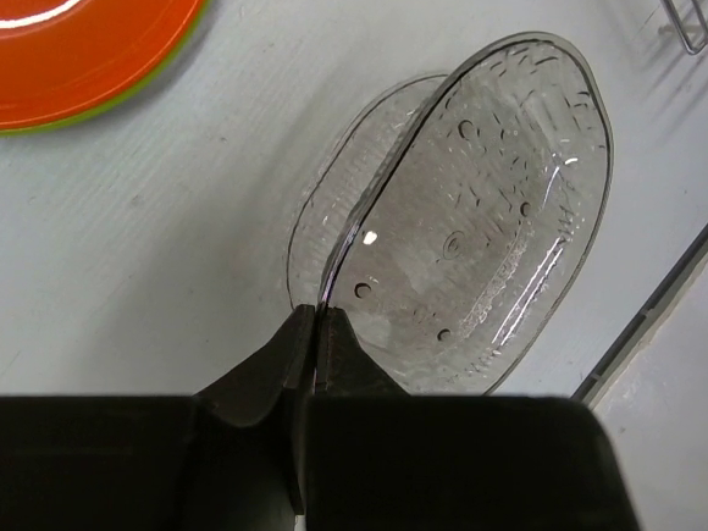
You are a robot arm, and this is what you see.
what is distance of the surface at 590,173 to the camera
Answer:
about 19.7 centimetres
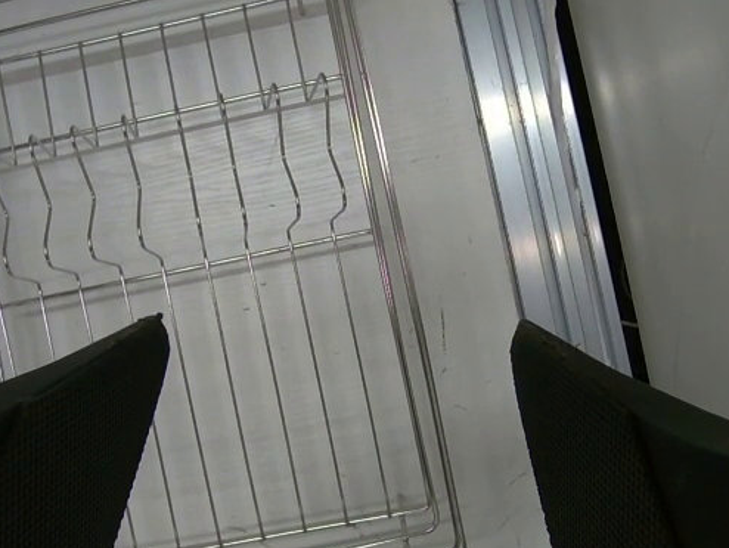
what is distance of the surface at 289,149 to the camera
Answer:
about 41.8 centimetres
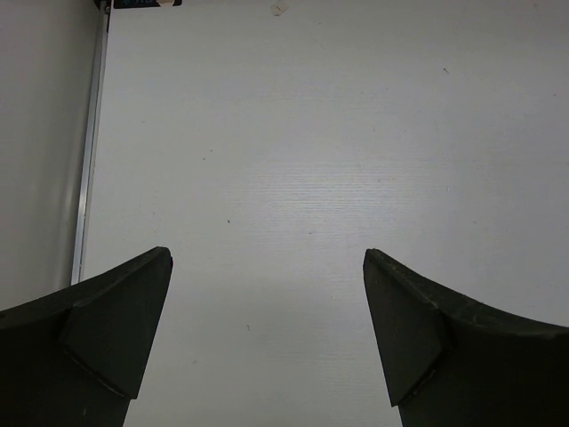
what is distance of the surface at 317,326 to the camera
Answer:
about 43.4 centimetres
